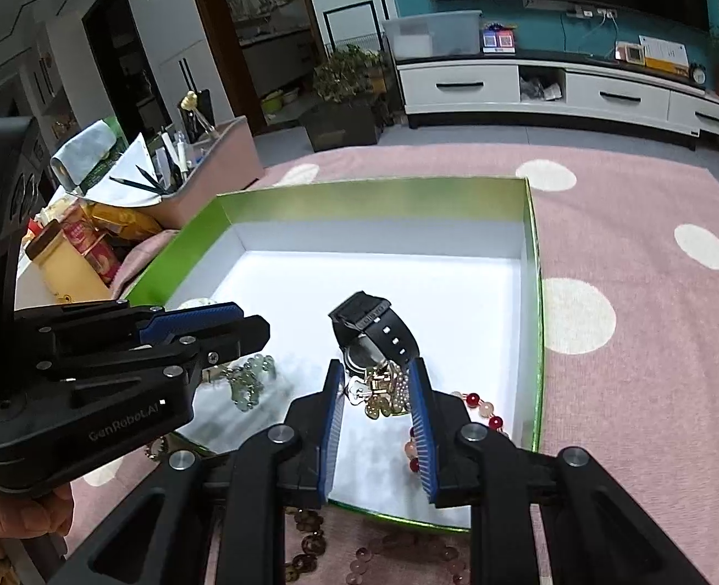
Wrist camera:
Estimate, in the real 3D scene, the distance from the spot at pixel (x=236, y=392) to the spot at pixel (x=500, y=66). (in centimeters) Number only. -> 167.7
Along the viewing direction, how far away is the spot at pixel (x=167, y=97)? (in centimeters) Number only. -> 227.8
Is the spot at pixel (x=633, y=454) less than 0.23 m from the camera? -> yes
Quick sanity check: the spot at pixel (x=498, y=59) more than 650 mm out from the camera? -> yes
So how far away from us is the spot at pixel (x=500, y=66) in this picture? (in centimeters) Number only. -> 122.2
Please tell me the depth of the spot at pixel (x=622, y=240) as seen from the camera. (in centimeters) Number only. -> 22.7
